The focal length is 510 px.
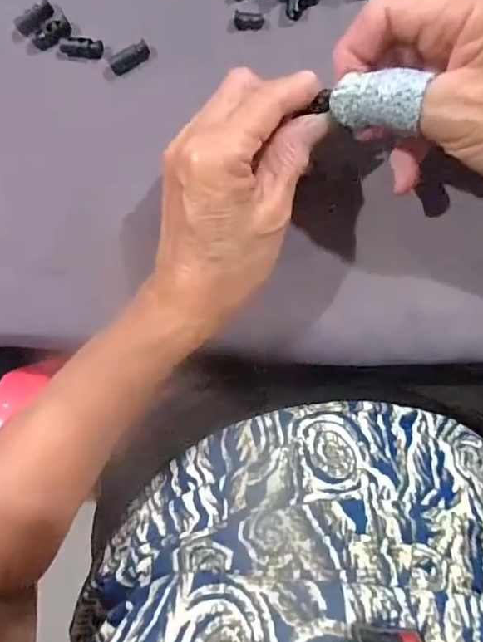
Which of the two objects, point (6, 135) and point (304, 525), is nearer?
point (304, 525)

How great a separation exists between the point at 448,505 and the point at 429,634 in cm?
8.0

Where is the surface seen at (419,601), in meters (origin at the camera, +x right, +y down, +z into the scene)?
(0.075, 0.119, 0.221)

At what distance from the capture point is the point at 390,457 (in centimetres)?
28.6

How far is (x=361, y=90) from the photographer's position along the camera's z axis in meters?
0.226

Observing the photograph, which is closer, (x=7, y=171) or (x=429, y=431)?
(x=429, y=431)

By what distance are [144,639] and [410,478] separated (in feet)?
0.502

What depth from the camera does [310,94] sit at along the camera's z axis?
24.1 cm

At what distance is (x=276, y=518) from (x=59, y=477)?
113 millimetres

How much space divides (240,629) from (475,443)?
0.603 ft

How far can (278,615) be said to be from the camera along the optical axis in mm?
210

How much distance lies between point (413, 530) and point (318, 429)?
0.232ft

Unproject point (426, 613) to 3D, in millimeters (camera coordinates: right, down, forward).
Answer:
(77, 122, 218)

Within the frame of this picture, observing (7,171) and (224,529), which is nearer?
(224,529)

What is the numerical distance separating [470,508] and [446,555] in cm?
4.1

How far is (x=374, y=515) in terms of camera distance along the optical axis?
26.0cm

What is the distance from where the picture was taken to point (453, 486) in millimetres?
281

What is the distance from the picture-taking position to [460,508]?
27.7 cm

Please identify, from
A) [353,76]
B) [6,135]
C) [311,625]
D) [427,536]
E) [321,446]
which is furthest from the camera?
[6,135]

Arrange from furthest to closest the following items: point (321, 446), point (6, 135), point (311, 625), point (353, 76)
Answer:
point (6, 135)
point (321, 446)
point (353, 76)
point (311, 625)

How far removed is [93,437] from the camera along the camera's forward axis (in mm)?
261

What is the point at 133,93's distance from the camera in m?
0.664

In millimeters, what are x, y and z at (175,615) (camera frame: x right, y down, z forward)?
(-28, 123, 215)
